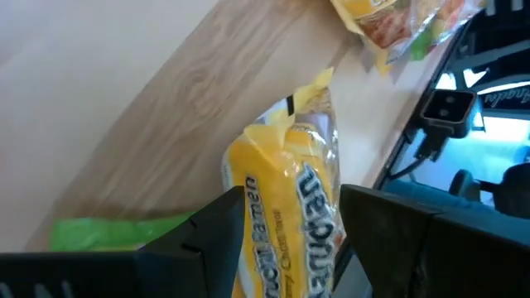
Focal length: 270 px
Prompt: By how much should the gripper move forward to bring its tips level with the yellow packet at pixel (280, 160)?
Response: about 14 mm

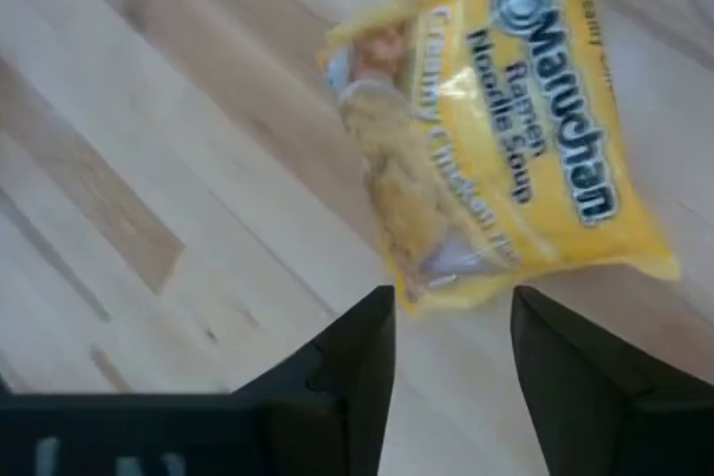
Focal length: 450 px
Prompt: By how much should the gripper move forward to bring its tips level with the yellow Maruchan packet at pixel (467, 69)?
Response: about 89 mm

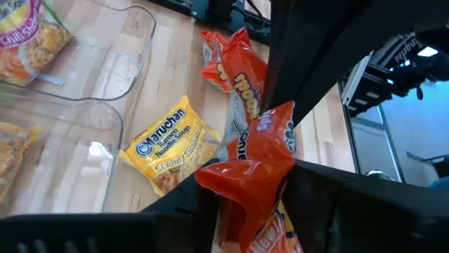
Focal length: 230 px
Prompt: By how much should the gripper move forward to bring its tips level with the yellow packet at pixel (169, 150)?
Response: about 198 mm

